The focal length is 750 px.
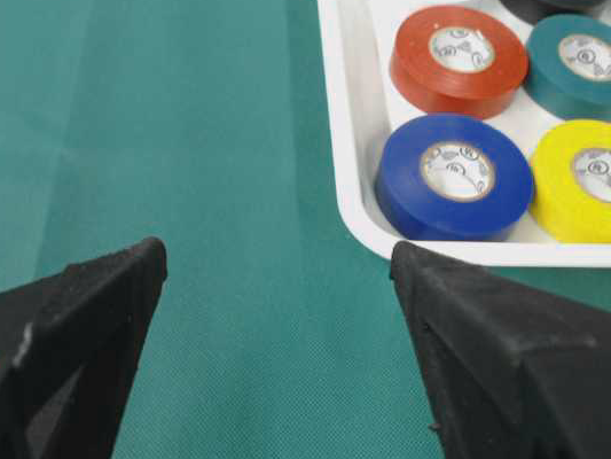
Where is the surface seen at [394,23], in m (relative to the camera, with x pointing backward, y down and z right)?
(-0.448, -0.124, 0.054)

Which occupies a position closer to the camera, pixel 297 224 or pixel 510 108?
pixel 297 224

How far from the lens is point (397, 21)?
1.475 feet

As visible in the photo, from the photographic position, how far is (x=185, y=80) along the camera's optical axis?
40.5 cm

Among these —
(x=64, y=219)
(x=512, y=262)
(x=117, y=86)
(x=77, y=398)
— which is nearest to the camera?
(x=77, y=398)

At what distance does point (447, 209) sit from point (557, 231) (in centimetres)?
6.0

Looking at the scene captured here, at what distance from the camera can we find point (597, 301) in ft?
1.162

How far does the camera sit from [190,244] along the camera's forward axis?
345mm

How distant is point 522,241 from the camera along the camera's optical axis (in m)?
0.368

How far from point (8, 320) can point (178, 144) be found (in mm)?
287

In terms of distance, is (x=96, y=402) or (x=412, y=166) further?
(x=412, y=166)

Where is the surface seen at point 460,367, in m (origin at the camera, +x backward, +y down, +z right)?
(-0.126, 0.023, 0.026)

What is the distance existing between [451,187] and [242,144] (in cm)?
10.8

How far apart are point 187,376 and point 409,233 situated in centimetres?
12.4

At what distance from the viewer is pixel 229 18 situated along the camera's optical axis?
0.439 metres

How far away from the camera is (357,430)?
0.303m

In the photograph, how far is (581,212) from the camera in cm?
35.8

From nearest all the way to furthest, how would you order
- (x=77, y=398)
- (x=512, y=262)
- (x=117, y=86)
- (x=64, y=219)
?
1. (x=77, y=398)
2. (x=512, y=262)
3. (x=64, y=219)
4. (x=117, y=86)

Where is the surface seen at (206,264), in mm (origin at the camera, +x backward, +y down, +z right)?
(-340, 16, -45)

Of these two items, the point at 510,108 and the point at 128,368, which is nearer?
the point at 128,368

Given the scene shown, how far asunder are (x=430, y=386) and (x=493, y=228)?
219 mm

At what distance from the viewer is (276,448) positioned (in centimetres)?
29.5

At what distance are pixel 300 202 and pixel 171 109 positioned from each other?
88 mm
